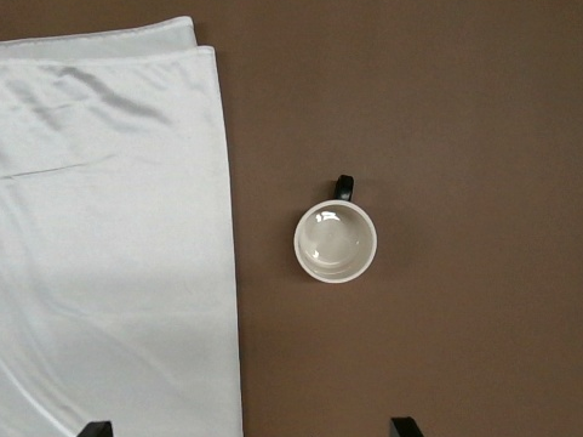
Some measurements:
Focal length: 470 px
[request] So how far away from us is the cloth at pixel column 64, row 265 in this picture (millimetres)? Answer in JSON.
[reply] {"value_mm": 633}
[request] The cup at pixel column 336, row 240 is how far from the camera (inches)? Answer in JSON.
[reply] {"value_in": 24.4}
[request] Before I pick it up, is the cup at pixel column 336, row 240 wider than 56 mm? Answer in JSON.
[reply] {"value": true}
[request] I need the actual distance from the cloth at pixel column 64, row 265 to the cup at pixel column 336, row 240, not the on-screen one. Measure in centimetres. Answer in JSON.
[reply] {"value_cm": 36.8}
